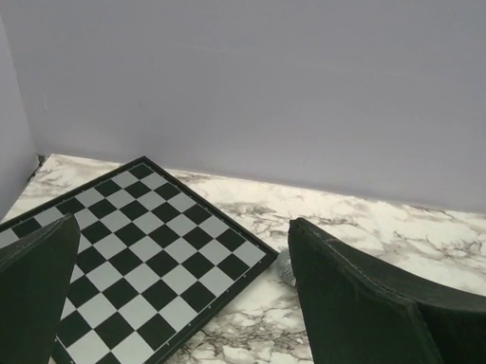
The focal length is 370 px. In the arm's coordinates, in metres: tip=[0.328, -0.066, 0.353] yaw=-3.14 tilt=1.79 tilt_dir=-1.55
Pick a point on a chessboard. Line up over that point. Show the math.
Chessboard: pixel (164, 261)
Going straight down, the gripper lands: below the picture
Error right in the picture ≈ -0.012 m
Error up in the picture ≈ 0.238 m
Picture right, in the arm's axes = (cos(yaw), sin(yaw)) = (cos(-3.14), sin(-3.14)) = (-1.000, -0.002)
Picture up, in the arm's axes = (-sin(yaw), cos(yaw)) = (0.002, -1.000)
Move = error right × picture right + error up × picture up = -0.012 × (-1.000, -0.002) + 0.238 × (0.002, -1.000) = (0.012, -0.238) m
Goal = tip + move = (0.328, -0.066) + (0.012, -0.238) = (0.340, -0.304) m
Distance to move = √(0.012² + (-0.238)²) = 0.238 m
Lined up already (within 0.02 m)? 0.238 ≥ 0.02, so no
